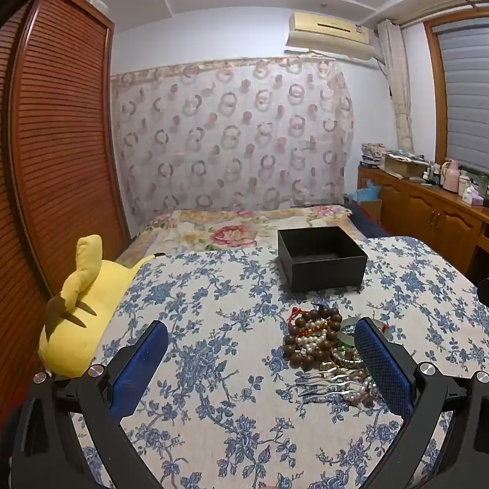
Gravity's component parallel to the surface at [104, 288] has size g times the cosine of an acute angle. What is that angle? 54°
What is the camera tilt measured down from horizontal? 26°
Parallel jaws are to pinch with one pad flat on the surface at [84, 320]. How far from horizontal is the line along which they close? 54°
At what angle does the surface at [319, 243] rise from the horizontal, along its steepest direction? 81°
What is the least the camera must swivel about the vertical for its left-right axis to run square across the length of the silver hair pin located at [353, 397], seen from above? 74°
